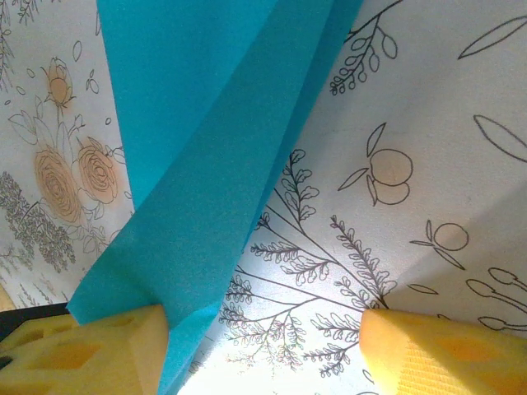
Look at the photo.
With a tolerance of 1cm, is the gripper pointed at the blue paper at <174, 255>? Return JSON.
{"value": false}

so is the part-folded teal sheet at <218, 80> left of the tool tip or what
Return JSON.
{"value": true}

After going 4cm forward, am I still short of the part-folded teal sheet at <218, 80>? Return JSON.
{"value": false}

